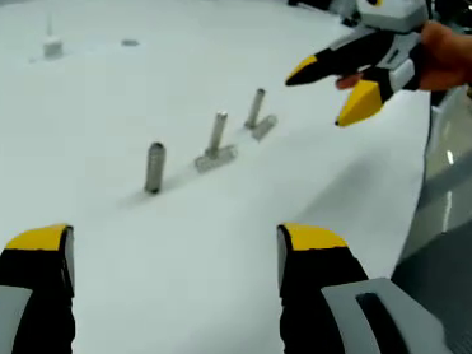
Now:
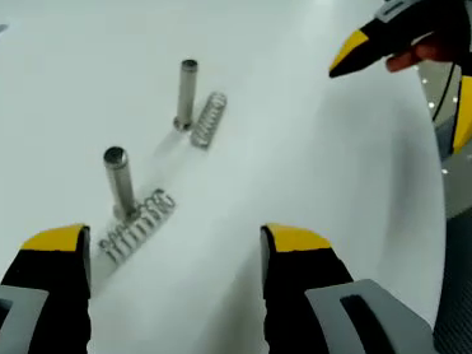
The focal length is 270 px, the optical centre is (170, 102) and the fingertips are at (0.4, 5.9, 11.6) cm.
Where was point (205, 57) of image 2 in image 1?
[271, 90]
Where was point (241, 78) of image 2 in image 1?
[294, 110]
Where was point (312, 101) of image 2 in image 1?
[342, 135]
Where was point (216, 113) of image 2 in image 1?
[268, 128]
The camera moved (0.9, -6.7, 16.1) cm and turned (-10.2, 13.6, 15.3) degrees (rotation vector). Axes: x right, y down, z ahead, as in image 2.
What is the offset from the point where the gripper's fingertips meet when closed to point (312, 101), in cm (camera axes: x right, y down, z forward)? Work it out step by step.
In image 1: (342, 135)
Lens distortion: too large to triangulate
Depth ≈ 24.3 cm
Right of the camera ≈ 14.1 cm
Down from the camera ≈ -0.1 cm
From the fingertips = (right, down, depth) − fingertips = (14.1, -0.1, 24.3) − (0.4, 5.9, 11.6) = (13.7, -6.0, 12.7) cm
Would the fingertips close on that exact spot? no
